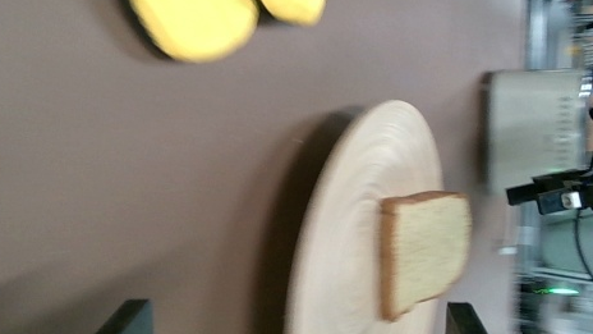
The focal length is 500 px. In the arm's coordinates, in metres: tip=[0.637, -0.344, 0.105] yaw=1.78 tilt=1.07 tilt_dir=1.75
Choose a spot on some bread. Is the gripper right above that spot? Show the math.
Bread: at (423, 227)
Where the gripper would land: (94, 257)
Offset right in the picture ≈ 0.316 m
Offset up in the picture ≈ -0.073 m, ignoring height (the point only appears above the landing spot because of the viewpoint)
Picture right, in the arm's axes = (cos(yaw), sin(yaw)) = (cos(1.78), sin(1.78)) = (-0.208, 0.978)
Picture up, in the arm's axes = (-sin(yaw), cos(yaw)) = (-0.978, -0.208)
Move = offset right × picture right + offset up × picture up = 0.316 × (-0.208, 0.978) + (-0.073) × (-0.978, -0.208) = (0.006, 0.324) m
Target = tip + move = (0.637, -0.344) + (0.006, 0.324) = (0.643, -0.020) m
Distance to move = √(0.006² + 0.324²) = 0.324 m
Lined up (within 0.02 m)? 0.324 ≥ 0.02, so no
